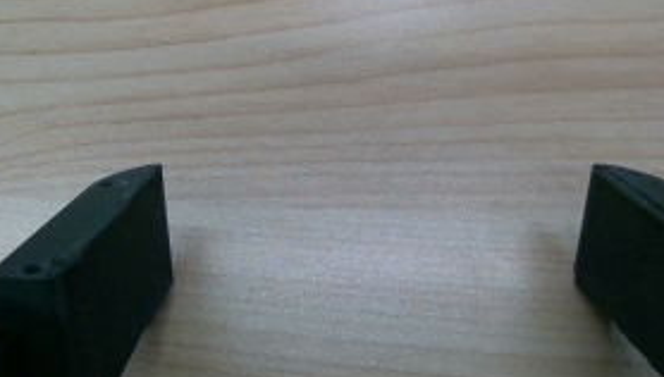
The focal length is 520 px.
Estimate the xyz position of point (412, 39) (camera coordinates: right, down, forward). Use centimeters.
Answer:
(2.0, -3.8, 13.0)

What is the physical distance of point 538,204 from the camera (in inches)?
4.38

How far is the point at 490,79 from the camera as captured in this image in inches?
4.92

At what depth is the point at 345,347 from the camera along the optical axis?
0.099m

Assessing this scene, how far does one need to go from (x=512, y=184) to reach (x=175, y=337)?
2.99 inches

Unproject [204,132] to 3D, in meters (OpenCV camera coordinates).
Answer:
(-0.029, -0.013, 0.119)

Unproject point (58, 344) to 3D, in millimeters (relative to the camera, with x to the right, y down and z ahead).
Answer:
(-32, 18, 62)

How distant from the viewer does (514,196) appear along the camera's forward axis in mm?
112

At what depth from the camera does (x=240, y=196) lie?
112 millimetres

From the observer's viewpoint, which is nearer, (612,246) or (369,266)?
(612,246)

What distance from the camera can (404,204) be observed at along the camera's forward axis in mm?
111

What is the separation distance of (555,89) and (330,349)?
80 millimetres

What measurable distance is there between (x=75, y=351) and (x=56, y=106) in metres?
0.078

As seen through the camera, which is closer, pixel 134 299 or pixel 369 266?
pixel 134 299

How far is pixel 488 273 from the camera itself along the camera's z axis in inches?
4.13

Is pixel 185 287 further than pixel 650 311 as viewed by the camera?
Yes

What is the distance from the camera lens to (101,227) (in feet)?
0.228

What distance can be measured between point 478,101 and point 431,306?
5.1cm

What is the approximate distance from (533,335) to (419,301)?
0.87 inches

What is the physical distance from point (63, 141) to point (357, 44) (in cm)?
7.3

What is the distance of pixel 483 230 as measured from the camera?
0.357 ft
